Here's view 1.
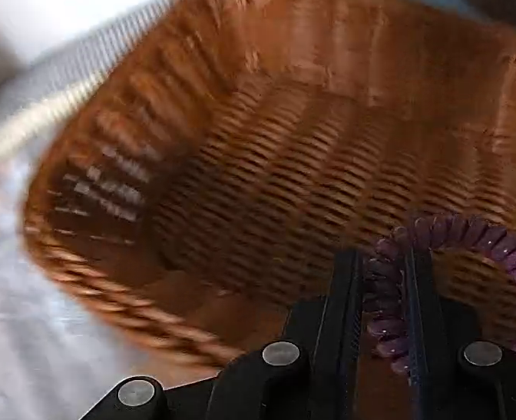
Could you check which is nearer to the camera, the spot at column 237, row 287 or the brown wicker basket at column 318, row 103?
the spot at column 237, row 287
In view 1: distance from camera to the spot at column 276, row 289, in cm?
20.7 cm
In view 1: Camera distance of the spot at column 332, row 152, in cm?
23.4 cm
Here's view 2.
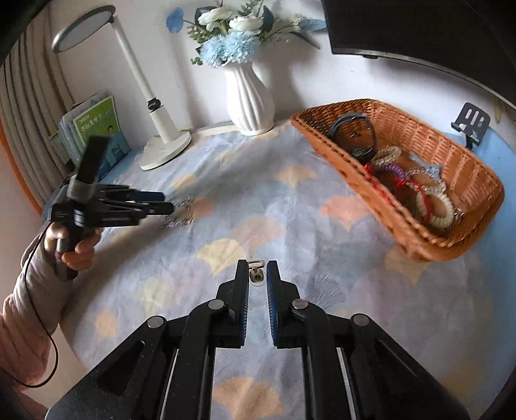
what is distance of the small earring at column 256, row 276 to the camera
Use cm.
12.5 cm
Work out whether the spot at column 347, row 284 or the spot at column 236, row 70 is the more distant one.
the spot at column 236, row 70
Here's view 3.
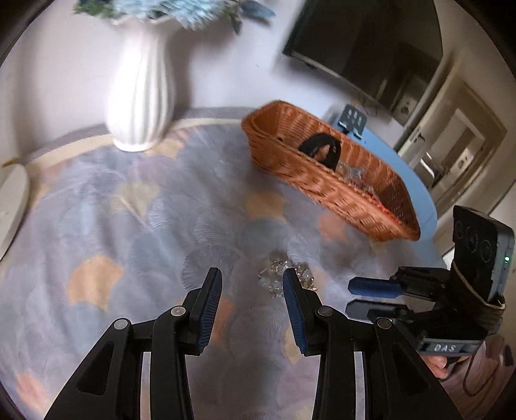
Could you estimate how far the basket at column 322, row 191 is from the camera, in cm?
24.3 cm
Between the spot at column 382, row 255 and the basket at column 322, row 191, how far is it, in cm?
13.9 cm
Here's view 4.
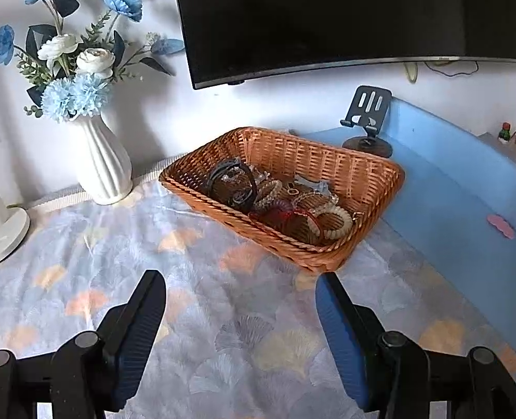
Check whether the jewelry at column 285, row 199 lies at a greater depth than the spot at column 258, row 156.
no
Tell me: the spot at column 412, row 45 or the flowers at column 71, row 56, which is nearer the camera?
the flowers at column 71, row 56
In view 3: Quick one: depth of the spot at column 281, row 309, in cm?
15.9 cm
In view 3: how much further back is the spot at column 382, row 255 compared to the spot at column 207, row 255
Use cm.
8.3 cm
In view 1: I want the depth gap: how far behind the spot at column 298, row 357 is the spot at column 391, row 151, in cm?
14.8 cm
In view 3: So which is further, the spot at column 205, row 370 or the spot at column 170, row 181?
the spot at column 170, row 181
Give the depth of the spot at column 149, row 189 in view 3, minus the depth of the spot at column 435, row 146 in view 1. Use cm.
-4.2 cm
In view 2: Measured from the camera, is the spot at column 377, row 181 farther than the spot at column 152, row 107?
no
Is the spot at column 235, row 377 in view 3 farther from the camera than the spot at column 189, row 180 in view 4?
no
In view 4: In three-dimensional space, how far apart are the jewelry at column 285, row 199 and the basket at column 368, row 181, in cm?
11.2 cm
